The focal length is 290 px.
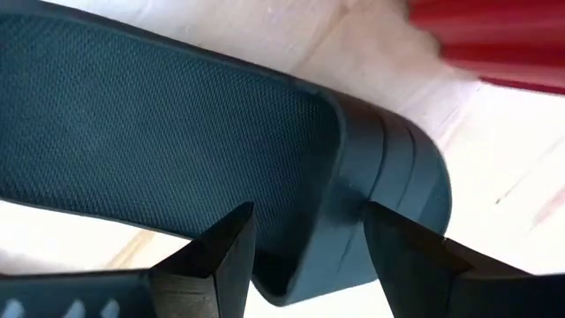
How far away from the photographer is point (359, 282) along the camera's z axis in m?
0.131

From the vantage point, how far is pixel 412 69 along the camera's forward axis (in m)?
0.157

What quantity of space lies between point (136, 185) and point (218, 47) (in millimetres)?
73

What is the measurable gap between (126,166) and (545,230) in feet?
1.106

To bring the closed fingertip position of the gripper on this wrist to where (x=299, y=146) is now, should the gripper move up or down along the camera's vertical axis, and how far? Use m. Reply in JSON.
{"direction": "up", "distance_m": 0.027}

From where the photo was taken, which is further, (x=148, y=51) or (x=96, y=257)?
(x=96, y=257)

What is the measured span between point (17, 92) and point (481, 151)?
0.254 metres

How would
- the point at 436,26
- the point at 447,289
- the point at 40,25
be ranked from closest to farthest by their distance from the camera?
the point at 447,289 < the point at 40,25 < the point at 436,26

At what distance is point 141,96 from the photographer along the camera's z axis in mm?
122

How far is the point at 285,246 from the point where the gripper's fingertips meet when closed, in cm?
4.6

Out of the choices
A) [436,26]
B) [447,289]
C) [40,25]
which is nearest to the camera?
[447,289]

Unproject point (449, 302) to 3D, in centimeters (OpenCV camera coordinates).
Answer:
(3.6, 3.0, 6.1)

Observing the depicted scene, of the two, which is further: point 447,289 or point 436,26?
point 436,26

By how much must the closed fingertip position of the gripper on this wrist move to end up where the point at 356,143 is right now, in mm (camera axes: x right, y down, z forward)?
(17, -26, -2)

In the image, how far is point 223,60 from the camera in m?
0.126

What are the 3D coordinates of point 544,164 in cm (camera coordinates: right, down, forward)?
(20.1, 0.2, 21.9)

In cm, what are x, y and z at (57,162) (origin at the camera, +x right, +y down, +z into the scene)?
(-9.7, 0.0, 12.1)

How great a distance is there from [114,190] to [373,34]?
0.146 meters

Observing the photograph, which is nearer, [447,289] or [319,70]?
[447,289]

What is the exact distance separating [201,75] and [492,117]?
0.182m

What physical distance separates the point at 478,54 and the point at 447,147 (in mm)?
65

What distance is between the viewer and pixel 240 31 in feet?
0.417

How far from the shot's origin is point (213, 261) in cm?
6.3

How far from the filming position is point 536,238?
256 mm

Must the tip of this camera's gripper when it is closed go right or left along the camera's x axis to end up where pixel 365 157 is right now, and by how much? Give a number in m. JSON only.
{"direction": "right", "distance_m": 0.022}

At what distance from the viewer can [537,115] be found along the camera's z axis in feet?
0.645

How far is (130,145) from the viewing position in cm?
12.6
